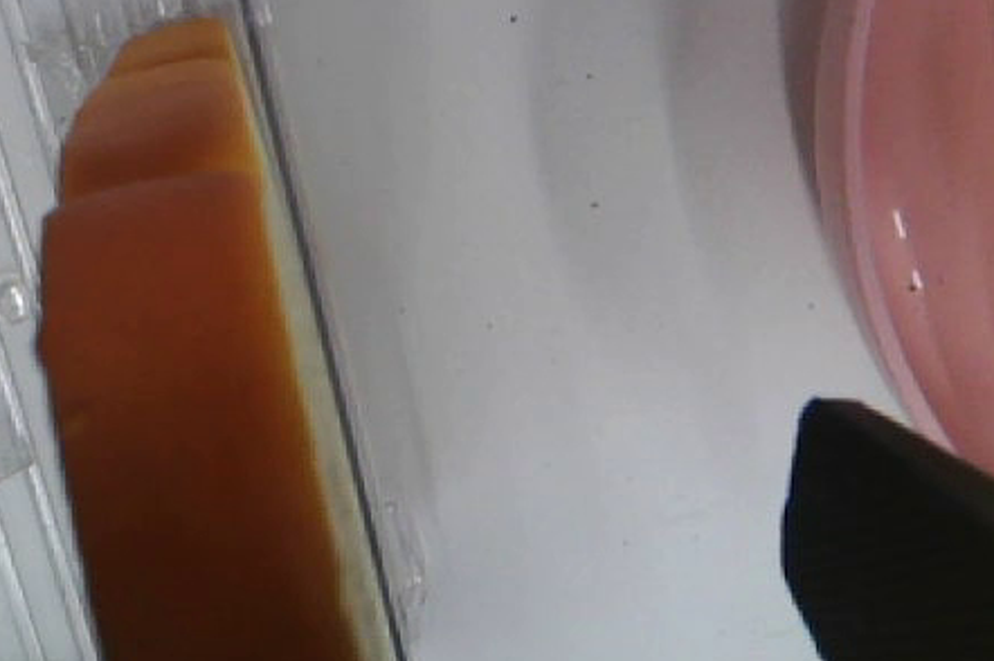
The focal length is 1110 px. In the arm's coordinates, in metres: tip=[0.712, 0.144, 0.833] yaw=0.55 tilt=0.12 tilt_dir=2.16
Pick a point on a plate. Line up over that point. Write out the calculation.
Plate: at (920, 158)
Where the gripper would land: (348, 484)
Error right in the picture ≈ 0.106 m
Error up in the picture ≈ 0.018 m
Picture right, in the arm's axes = (cos(yaw), sin(yaw)) = (cos(0.55), sin(0.55)) = (0.853, 0.523)
Picture up, in the arm's axes = (-sin(yaw), cos(yaw)) = (-0.523, 0.853)
Move = error right * picture right + error up * picture up = 0.106 * (0.853, 0.523) + 0.018 * (-0.523, 0.853) = (0.081, 0.071) m
Target = tip + move = (0.712, 0.144) + (0.081, 0.071) = (0.793, 0.215) m
Length of the move = sqrt(0.081^2 + 0.071^2) = 0.108 m
Lined up before the move (within 0.02 m)? 0.108 >= 0.02, so no
